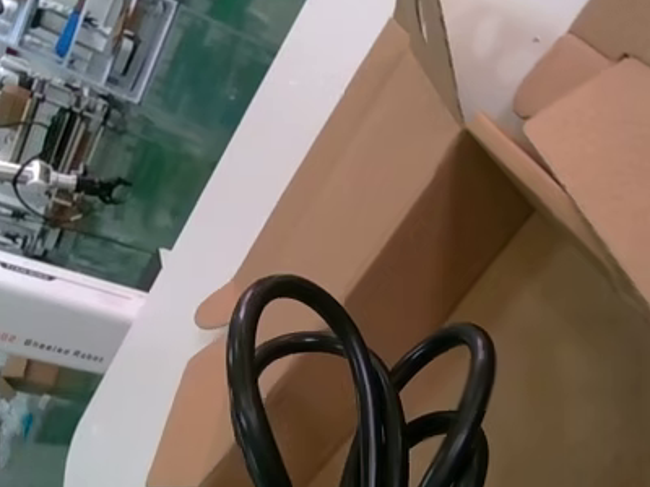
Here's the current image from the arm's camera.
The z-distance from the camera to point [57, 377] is 194 inches.
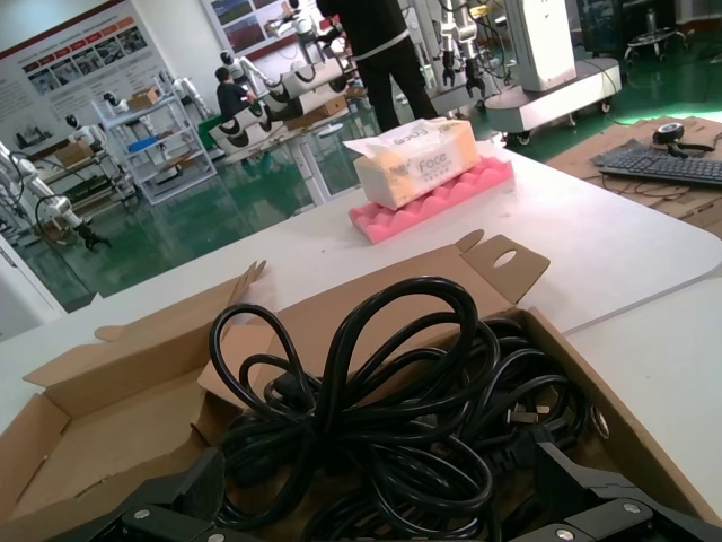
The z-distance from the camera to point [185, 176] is 235 inches.
